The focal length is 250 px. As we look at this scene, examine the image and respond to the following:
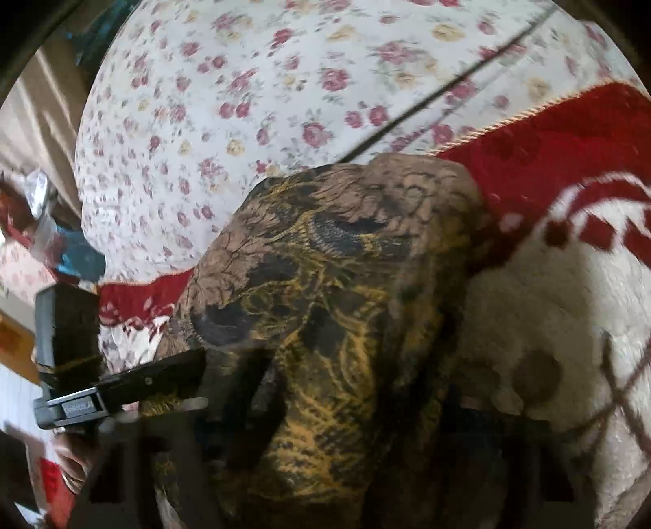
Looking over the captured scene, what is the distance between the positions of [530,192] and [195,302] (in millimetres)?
247

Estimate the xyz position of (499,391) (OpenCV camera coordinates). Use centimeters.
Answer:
(7.6, 4.6, 8.5)

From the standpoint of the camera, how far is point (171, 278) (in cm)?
45.2

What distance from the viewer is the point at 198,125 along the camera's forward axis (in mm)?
254

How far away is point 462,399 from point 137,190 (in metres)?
0.59

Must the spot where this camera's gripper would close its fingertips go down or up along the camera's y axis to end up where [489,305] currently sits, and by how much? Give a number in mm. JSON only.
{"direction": "up", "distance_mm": 28}

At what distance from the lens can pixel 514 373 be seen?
0.09 m

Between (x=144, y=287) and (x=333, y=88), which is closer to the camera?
(x=333, y=88)

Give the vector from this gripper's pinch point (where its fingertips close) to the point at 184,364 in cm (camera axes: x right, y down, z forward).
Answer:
(-8.7, 1.0, 0.0)

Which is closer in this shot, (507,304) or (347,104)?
(507,304)

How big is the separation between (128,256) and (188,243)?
30.8 centimetres

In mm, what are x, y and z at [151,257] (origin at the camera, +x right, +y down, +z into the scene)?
(-390, -69, 458)

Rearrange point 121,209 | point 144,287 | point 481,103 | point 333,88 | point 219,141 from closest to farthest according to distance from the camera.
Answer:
1. point 481,103
2. point 333,88
3. point 219,141
4. point 121,209
5. point 144,287

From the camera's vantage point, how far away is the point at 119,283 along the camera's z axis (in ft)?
1.79

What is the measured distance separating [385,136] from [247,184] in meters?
0.17

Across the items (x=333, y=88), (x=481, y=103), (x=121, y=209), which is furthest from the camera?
(x=121, y=209)

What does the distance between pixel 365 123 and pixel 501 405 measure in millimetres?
237

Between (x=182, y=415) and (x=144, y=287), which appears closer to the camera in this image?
(x=182, y=415)

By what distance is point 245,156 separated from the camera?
25.5cm

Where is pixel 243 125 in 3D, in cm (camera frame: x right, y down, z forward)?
(-9.7, -18.9, 23.5)

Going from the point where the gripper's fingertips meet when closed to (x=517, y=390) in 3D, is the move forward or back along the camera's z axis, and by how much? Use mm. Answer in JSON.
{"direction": "back", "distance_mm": 49}

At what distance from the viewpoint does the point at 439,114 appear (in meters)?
0.17

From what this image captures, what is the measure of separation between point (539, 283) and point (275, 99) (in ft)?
0.93

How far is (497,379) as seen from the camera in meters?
0.09

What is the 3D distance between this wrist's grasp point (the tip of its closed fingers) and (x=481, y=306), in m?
0.09

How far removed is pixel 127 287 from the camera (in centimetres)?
54.0

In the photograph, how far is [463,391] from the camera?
3.75 inches
